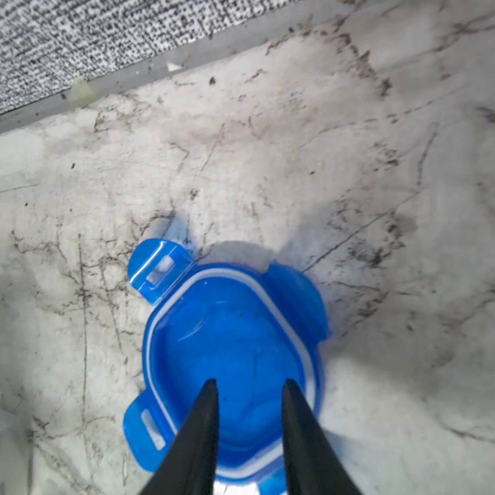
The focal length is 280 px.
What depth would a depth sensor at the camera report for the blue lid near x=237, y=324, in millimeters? 117
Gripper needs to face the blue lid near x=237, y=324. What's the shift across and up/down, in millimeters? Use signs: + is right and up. [-7, 6]
